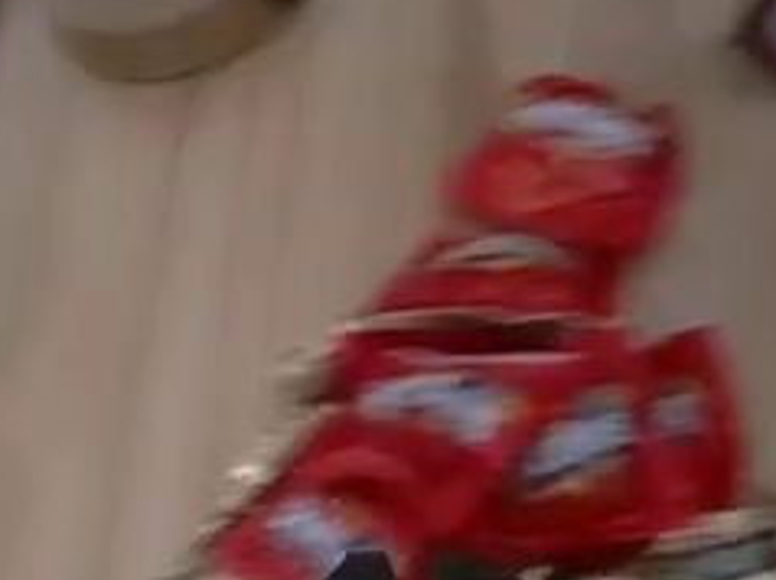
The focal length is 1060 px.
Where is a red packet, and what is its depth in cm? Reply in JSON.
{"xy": [565, 177], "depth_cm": 39.0}
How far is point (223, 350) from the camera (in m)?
0.419
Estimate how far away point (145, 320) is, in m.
0.436
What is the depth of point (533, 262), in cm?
35.6
